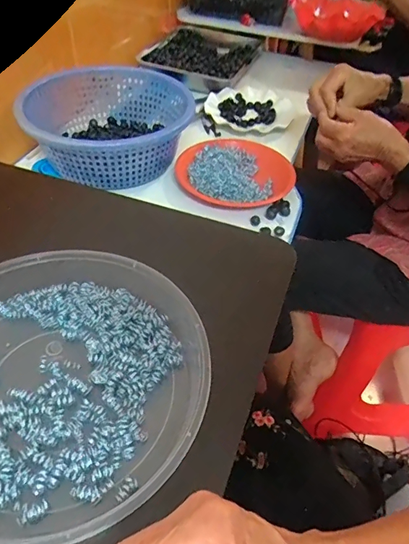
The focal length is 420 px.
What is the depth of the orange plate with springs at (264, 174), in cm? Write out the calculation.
Opposite edges: (174, 173), (295, 173)
Physical size ≈ 20.2 cm
Apparent size = 295 - 174 = 121 px
Distance = focal length × physical size / apparent size = 420 × 20.2 / 121 = 70.1 cm
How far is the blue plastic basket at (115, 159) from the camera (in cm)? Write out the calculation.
Opposite edges: (13, 115), (194, 115)
Physical size ≈ 30.1 cm
Apparent size = 194 - 13 = 181 px
Distance = focal length × physical size / apparent size = 420 × 30.1 / 181 = 69.8 cm
